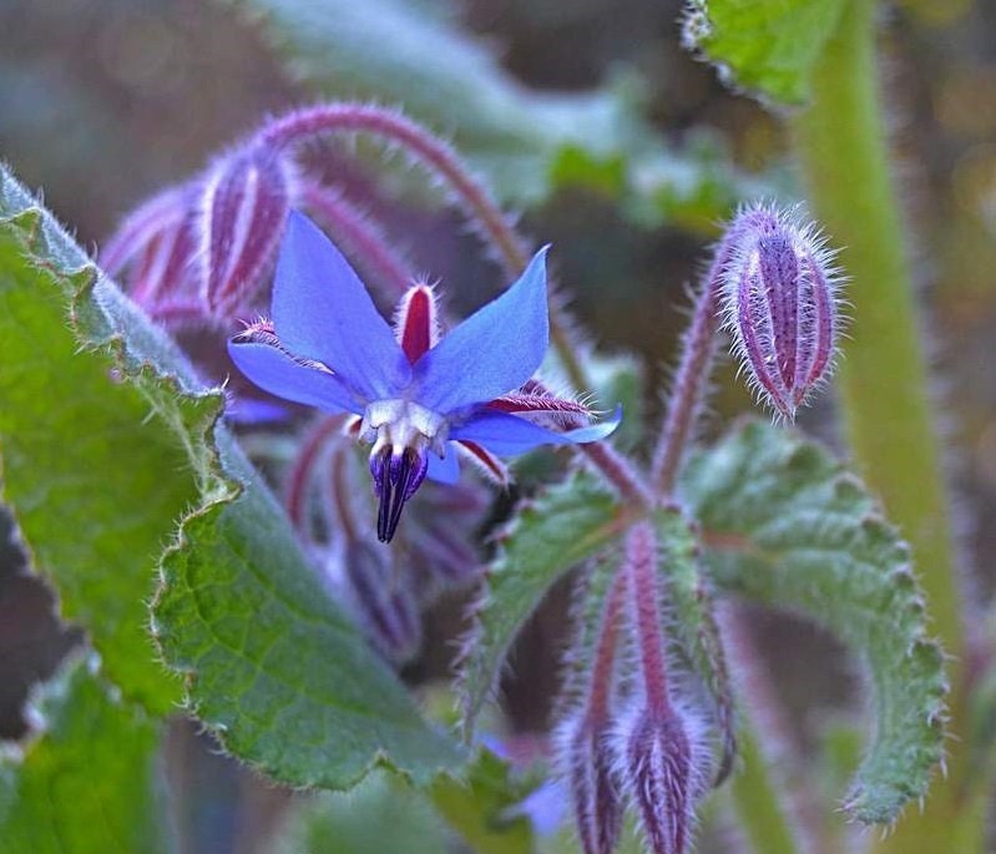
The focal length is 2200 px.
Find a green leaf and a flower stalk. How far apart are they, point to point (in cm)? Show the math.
Green leaf: at (828, 584), depth ~ 13.6 cm
Flower stalk: at (449, 176), depth ~ 13.8 cm
Offset in the image plane ~ 3.5 cm
Depth offset = 13.8 - 13.6 = 0.2 cm
Total distance = sqrt(offset in the image plane**2 + depth offset**2) = sqrt(3.5**2 + 0.2**2) = 3.5 cm
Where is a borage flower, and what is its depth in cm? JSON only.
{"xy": [408, 369], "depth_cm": 11.6}
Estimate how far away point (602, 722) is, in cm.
12.8
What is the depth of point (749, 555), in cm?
14.2
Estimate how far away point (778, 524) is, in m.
0.141
